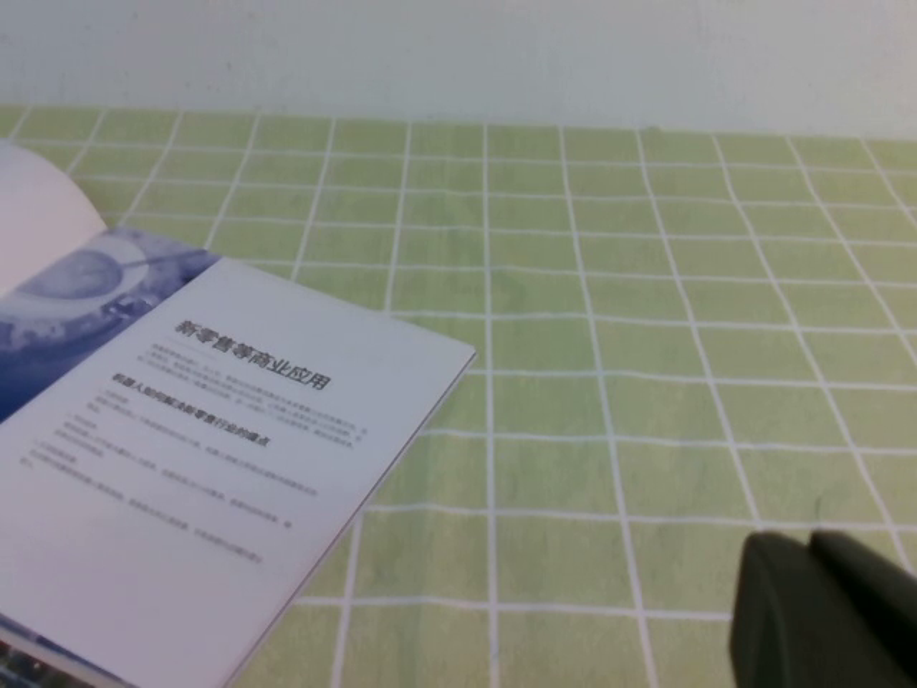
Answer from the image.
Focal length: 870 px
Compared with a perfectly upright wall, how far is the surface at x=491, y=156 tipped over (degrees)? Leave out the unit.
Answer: 90
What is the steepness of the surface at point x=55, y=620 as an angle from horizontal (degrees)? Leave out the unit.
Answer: 0
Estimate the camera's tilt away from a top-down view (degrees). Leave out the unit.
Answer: 52
